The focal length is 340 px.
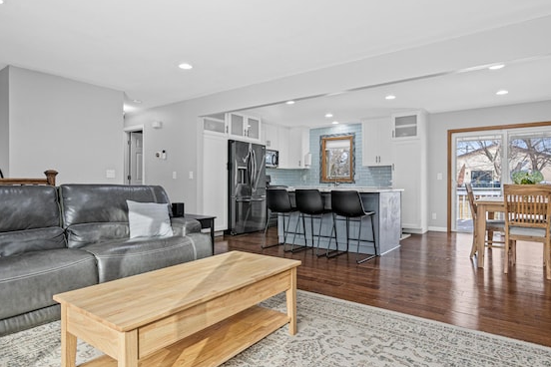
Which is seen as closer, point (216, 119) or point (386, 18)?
point (386, 18)

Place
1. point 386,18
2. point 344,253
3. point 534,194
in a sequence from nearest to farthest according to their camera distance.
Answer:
point 386,18, point 534,194, point 344,253

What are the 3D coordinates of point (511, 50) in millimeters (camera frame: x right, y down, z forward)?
(2088, -1178, 2971)

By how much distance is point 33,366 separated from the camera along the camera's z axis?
1792mm

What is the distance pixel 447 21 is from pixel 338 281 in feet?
8.37

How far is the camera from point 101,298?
5.18 ft

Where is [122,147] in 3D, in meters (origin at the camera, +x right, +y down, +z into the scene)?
(-2.39, -0.57, 5.40)

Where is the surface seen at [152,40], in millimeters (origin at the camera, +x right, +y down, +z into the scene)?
(-1253, -1459, 3524)

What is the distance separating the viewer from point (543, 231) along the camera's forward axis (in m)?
3.52

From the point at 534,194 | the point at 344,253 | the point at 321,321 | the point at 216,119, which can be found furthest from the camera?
the point at 216,119

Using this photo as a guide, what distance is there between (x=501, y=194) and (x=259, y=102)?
4.74 metres

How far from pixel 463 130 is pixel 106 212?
20.3 feet

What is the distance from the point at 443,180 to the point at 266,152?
11.9 ft

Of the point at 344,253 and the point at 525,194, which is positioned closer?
the point at 525,194

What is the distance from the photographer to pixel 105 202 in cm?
324

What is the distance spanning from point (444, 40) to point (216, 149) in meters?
3.94

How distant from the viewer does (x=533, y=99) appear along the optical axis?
5576 millimetres

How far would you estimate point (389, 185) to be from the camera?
7.11 metres

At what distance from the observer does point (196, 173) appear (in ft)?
18.9

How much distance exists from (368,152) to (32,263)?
6.14m

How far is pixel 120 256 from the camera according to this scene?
8.66 ft

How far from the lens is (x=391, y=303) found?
8.82 feet

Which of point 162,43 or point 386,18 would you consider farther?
point 162,43
